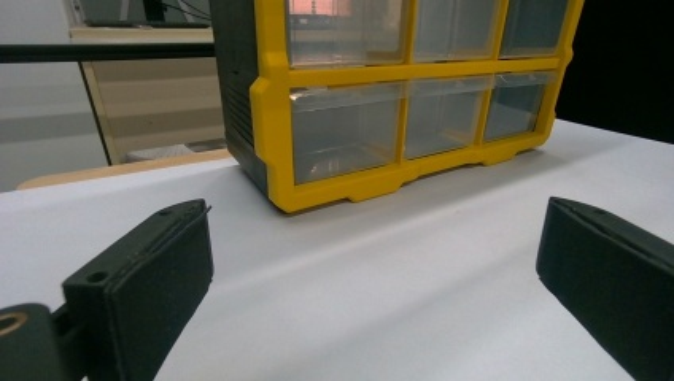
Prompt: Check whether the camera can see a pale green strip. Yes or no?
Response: No.

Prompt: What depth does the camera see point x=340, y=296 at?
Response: About 21.3 centimeters.

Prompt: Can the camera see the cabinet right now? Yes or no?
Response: Yes.

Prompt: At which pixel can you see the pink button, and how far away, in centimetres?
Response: Not in this picture.

